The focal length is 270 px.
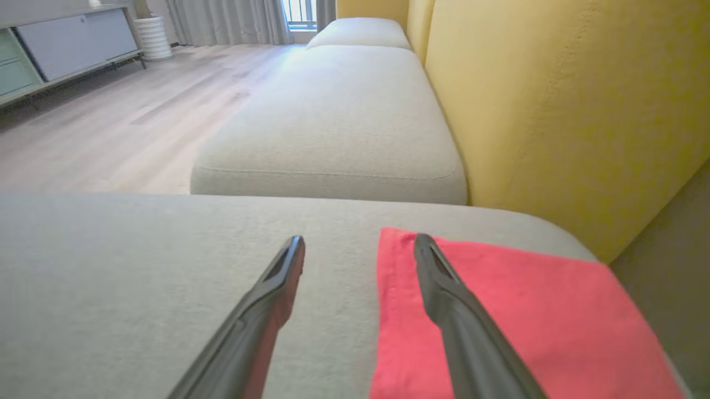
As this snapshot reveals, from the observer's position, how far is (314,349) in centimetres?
21.4

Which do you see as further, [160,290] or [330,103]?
[330,103]

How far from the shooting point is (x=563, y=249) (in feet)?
1.07

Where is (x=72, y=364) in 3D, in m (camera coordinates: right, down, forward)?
(-0.219, 0.112, 0.198)

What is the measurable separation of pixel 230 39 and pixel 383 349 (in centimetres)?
402.4

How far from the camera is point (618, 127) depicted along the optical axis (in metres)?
0.35

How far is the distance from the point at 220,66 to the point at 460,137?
2593 millimetres

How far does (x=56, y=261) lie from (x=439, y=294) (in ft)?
1.30

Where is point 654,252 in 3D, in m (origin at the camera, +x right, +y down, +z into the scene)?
(0.525, 0.055, 0.453)

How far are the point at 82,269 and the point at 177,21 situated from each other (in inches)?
160.05

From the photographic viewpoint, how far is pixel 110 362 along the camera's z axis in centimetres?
20.1

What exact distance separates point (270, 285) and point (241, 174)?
1.548 feet

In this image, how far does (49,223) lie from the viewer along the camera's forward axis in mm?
331

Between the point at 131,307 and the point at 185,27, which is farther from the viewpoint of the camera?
the point at 185,27

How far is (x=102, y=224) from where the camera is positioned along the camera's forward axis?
0.33 meters

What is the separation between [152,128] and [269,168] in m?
1.38

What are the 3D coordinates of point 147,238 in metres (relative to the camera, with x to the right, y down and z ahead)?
(-0.238, 0.019, 0.308)

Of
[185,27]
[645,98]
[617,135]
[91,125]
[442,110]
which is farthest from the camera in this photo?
[185,27]

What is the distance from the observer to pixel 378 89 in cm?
74.9

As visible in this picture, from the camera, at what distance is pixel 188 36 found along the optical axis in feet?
10.31

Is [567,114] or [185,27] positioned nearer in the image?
[567,114]

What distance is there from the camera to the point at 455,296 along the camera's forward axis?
0.255ft

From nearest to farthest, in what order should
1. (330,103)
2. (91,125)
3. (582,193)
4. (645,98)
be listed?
1. (645,98)
2. (582,193)
3. (330,103)
4. (91,125)
